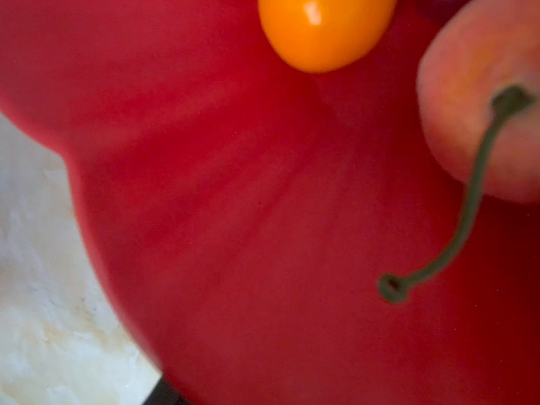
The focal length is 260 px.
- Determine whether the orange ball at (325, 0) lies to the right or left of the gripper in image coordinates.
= right
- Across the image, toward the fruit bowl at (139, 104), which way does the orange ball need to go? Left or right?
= left
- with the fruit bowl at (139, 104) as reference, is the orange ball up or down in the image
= up
